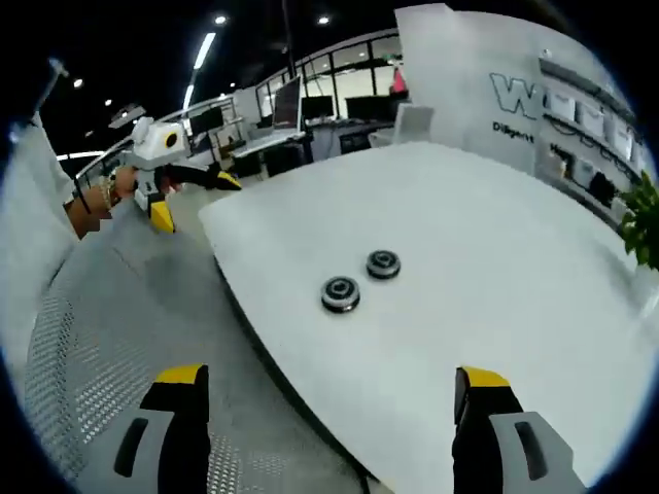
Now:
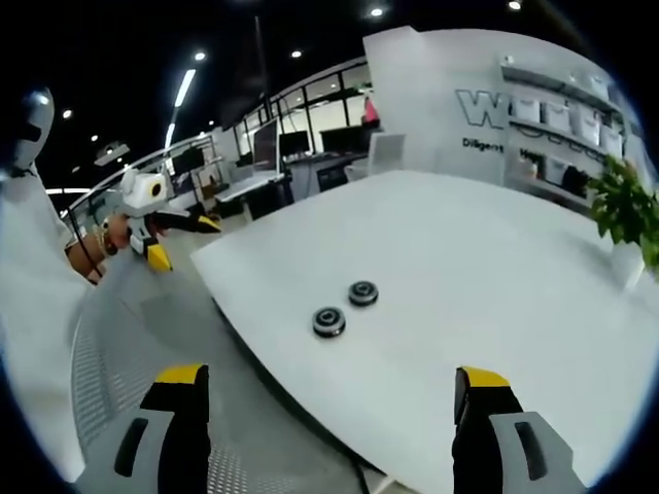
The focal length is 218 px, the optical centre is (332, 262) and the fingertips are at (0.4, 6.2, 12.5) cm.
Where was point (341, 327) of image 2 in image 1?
[354, 302]
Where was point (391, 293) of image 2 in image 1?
[414, 269]
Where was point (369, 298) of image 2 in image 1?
[389, 271]
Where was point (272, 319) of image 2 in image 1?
[279, 286]
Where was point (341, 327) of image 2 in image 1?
[354, 302]
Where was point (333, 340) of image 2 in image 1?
[343, 315]
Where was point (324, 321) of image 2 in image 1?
[336, 293]
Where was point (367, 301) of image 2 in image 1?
[387, 274]
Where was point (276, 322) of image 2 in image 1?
[283, 290]
